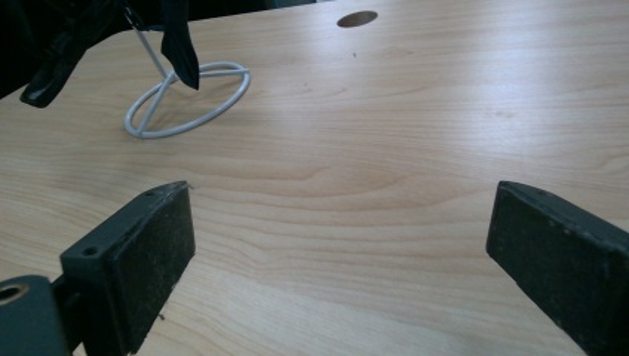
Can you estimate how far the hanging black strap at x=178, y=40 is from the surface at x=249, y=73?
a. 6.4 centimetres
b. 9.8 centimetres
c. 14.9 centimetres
b
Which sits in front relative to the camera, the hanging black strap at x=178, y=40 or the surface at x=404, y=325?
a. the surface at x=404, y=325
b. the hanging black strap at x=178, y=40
a
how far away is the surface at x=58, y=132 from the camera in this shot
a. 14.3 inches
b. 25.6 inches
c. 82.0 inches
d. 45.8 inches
a
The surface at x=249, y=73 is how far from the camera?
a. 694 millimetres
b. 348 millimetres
b
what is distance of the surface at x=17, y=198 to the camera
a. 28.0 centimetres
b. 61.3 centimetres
a
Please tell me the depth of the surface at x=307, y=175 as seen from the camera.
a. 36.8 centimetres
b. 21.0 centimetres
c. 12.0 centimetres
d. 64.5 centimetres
b
